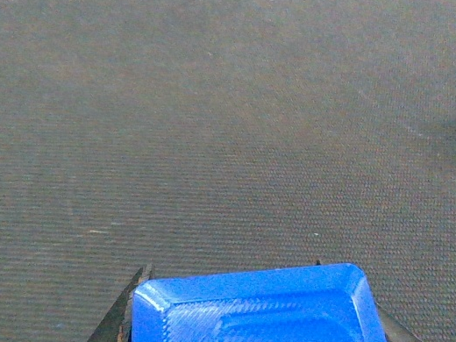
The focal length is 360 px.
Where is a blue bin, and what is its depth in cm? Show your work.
Location: (292, 334)
Opposite edges: (132, 333), (383, 333)
Size in the image = 383 − 132 = 251 px
True size ≈ 4.6 cm
Distance = focal length × true size ÷ size in the image = 360 × 4.6 ÷ 251 = 6.6 cm
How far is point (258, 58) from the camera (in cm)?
24.2
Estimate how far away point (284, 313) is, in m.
0.065
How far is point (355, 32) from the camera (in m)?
0.259
